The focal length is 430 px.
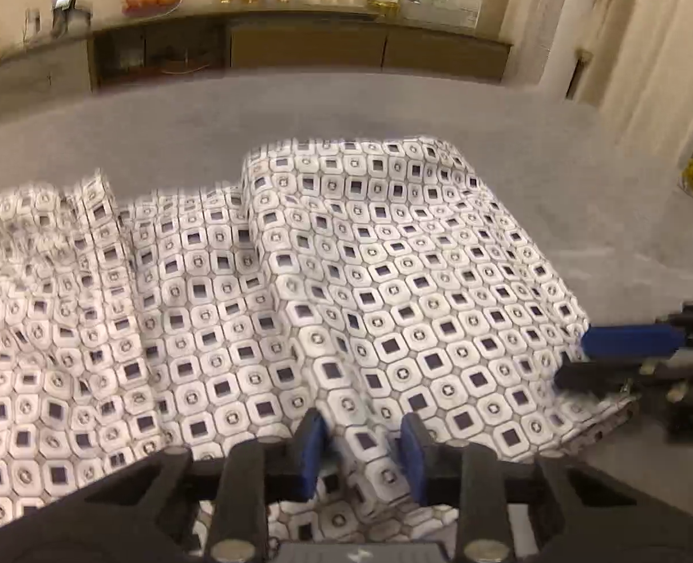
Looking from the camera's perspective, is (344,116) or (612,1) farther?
(612,1)

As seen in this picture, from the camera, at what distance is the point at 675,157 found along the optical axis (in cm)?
133.5

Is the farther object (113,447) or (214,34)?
(214,34)

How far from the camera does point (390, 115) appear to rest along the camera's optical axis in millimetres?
416

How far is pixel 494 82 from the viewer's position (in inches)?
65.28

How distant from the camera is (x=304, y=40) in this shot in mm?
1355

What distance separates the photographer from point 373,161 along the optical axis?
0.841 ft

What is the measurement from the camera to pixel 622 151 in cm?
50.2

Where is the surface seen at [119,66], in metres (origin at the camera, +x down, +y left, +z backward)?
(-0.831, 0.850, -1.309)

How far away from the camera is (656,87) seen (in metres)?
1.32

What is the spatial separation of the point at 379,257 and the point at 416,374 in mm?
73

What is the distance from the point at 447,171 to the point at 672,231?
0.903 ft

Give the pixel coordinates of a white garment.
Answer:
(267, 305)

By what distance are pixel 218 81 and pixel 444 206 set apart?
0.35 meters

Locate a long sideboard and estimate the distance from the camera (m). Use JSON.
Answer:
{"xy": [244, 53], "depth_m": 1.325}

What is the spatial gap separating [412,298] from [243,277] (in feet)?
0.28

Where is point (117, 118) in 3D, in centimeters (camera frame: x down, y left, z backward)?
(-17.1, 23.2, -37.0)

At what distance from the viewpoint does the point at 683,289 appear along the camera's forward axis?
0.28 metres

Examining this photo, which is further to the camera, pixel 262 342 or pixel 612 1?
pixel 612 1
